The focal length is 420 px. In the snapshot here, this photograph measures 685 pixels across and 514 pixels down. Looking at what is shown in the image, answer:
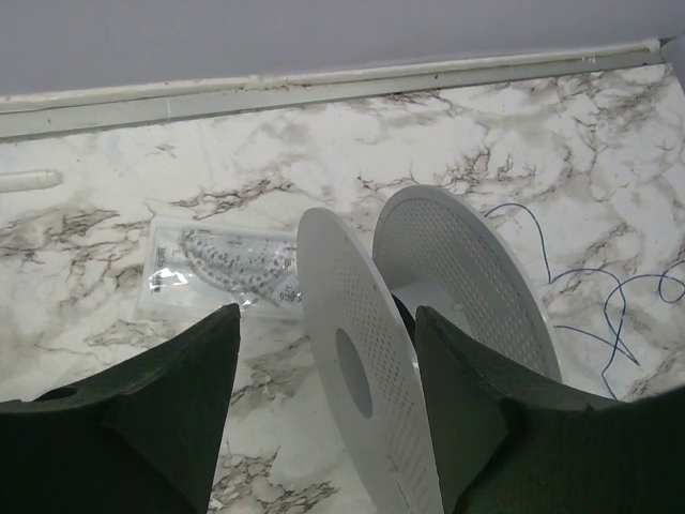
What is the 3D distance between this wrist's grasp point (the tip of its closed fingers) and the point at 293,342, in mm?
204

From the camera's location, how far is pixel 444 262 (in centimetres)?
23.6

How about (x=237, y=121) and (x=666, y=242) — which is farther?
(x=666, y=242)

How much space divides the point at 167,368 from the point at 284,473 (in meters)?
0.272

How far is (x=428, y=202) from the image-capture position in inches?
9.37

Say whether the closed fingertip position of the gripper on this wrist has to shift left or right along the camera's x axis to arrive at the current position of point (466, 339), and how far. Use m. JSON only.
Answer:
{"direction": "right", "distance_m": 0.038}

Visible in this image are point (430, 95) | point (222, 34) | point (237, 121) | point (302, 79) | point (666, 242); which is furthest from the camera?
point (666, 242)

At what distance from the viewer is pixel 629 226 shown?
18.16 inches

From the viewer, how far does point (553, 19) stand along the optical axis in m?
0.439

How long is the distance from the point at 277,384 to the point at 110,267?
15.9 cm

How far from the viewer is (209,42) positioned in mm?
337

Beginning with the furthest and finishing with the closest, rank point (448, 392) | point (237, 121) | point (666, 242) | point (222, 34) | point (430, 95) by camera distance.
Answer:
point (666, 242) → point (430, 95) → point (237, 121) → point (222, 34) → point (448, 392)

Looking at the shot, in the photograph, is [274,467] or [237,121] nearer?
[274,467]

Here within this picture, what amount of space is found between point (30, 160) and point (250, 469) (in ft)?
0.966

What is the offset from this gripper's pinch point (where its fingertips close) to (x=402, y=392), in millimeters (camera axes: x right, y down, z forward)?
(31, 37, 31)

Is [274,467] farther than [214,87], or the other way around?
[214,87]

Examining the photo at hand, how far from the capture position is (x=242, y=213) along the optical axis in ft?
1.172

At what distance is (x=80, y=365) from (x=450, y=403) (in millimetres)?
302

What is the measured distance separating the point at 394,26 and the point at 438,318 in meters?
0.344

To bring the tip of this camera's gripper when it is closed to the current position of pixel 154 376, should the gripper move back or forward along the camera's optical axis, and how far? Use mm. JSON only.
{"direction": "back", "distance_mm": 65}

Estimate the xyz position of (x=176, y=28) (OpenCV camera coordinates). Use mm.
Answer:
(-128, -176, 313)

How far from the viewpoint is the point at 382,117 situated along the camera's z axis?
1.352 ft

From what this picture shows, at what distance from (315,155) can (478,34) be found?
220 millimetres

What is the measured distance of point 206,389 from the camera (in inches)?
4.36

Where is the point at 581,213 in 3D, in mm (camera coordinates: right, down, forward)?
(254, -52, 449)

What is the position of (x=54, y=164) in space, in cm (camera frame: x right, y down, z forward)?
(-23.1, -7.7, 32.8)

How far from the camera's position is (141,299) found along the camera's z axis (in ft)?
1.056
